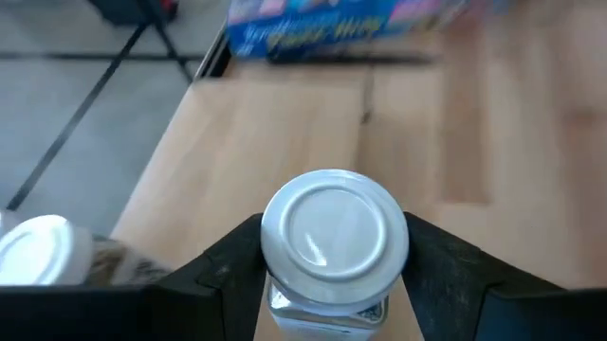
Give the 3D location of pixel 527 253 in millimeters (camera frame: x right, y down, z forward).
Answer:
(175, 63, 239)

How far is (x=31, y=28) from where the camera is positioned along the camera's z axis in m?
2.461

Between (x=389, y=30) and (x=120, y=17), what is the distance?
247.1cm

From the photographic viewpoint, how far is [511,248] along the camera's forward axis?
0.243m

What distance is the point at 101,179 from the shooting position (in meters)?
1.462

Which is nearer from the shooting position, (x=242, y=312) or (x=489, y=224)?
(x=242, y=312)

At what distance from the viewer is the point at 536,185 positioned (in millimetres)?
264

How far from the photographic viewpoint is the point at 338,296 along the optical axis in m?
0.079

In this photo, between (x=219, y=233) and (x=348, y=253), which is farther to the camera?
(x=219, y=233)

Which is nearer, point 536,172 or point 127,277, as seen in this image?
point 127,277

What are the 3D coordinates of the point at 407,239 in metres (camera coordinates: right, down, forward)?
(0.028, 0.018, 0.085)

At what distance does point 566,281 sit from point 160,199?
333 mm

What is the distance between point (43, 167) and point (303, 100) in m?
1.887

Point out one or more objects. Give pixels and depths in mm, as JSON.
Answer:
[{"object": "white-lidded spice jar", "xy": [334, 236], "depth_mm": 85}]

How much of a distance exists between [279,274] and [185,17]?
2429 millimetres

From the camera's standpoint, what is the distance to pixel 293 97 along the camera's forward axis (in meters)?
0.310

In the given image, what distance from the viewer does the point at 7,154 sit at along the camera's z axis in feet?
5.572

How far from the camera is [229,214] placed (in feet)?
0.838
